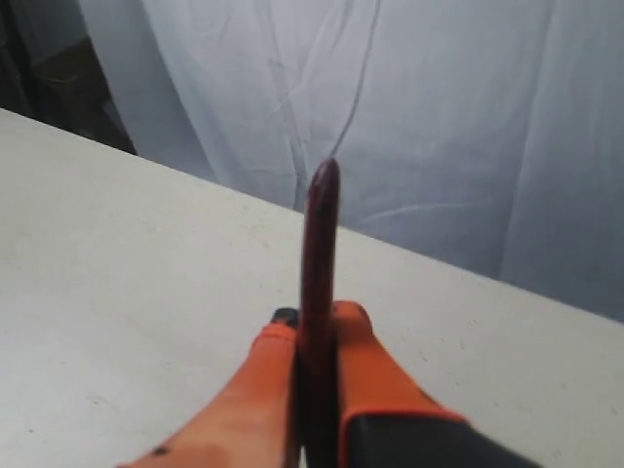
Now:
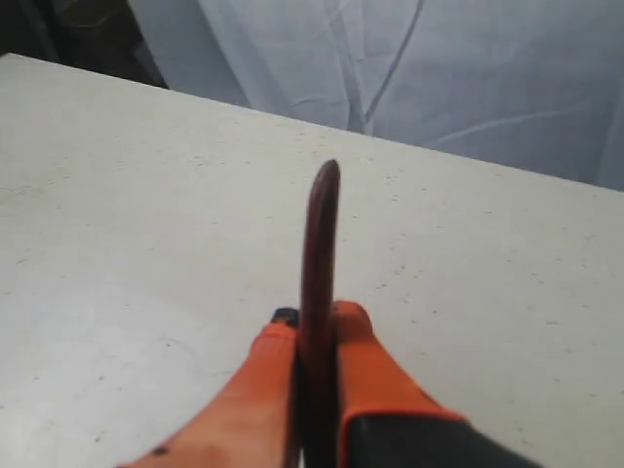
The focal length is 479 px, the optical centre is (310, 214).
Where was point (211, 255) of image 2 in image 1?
[147, 320]
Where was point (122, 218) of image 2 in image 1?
[70, 279]
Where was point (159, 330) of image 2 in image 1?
[91, 389]
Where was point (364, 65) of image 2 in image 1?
[309, 146]
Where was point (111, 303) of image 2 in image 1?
[50, 362]
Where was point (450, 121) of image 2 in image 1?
[382, 201]
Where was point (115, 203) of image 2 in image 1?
[66, 263]
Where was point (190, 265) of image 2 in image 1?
[127, 329]
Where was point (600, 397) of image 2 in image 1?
out of view
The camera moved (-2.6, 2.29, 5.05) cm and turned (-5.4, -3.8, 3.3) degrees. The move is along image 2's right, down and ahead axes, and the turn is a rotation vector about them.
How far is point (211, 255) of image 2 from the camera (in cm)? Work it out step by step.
Same point in image 1: (147, 320)
Lens distortion: small
Without the rotation = (147, 320) rotated by (5.4, 3.8, -3.3) degrees = (189, 280)
Parallax in y = 280 - 255 = 25 px
Pixels from centre = 280 - 214 = 66 px
Depth = (focal length * move down - pixels from centre * move ahead) / parallax = (479 * 2.29 - 66 * 5.05) / 25 = (1096.91 - 333.3) / 25 = 763.61 / 25 = 30.5 cm
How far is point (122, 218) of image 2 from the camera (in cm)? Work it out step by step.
Same point in image 1: (70, 279)
Lens distortion: small
Without the rotation = (70, 279) rotated by (5.4, 3.8, -3.3) degrees = (113, 244)
Parallax in y = 244 - 218 = 26 px
Pixels from centre = 244 - 214 = 30 px
Depth = (focal length * move down - pixels from centre * move ahead) / parallax = (479 * 2.29 - 30 * 5.05) / 26 = (1096.91 - 151.5) / 26 = 945.41 / 26 = 36.4 cm
